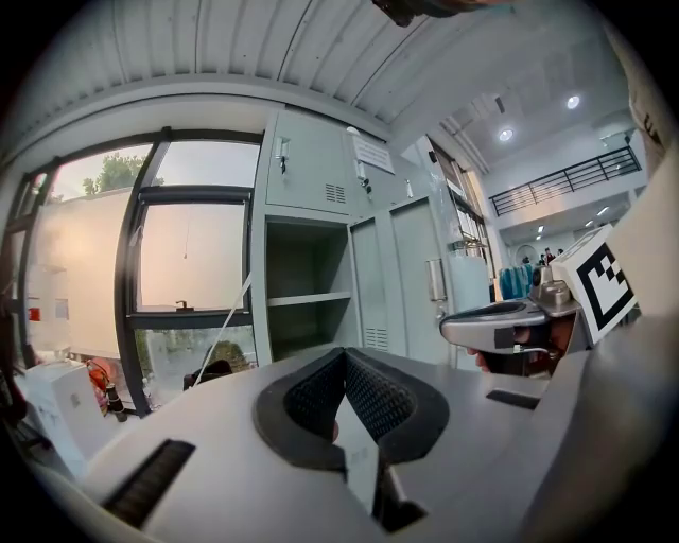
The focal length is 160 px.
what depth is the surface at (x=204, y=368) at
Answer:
0.579 m from the camera.
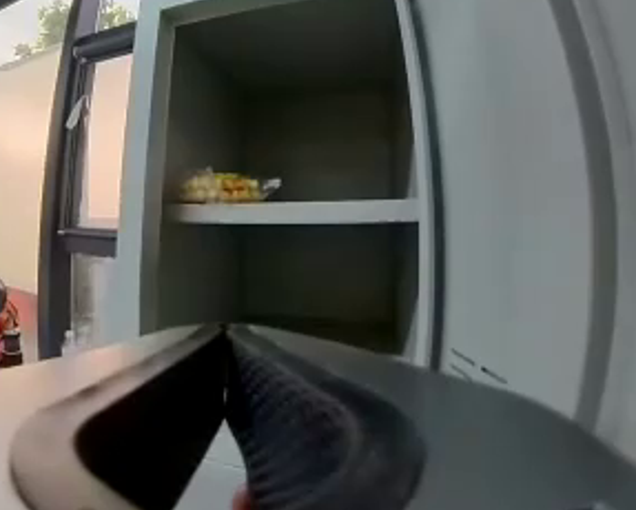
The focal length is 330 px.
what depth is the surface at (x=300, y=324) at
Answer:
0.654 m from the camera.
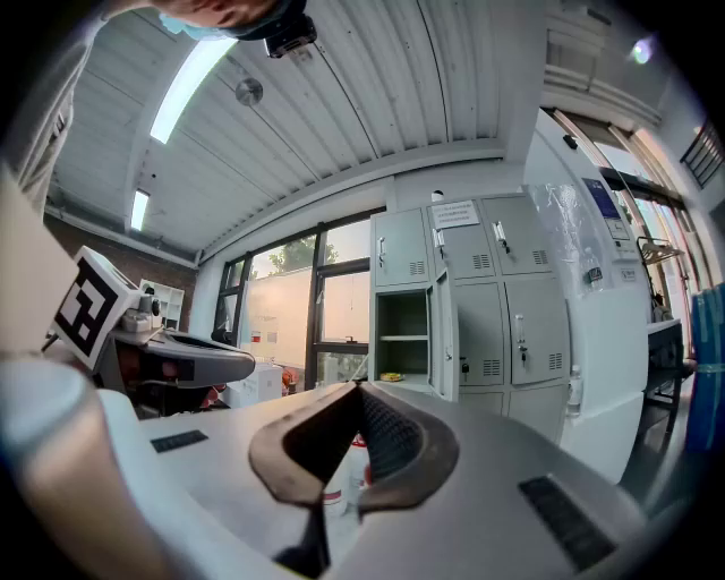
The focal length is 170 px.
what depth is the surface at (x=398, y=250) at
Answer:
0.836 m from the camera.
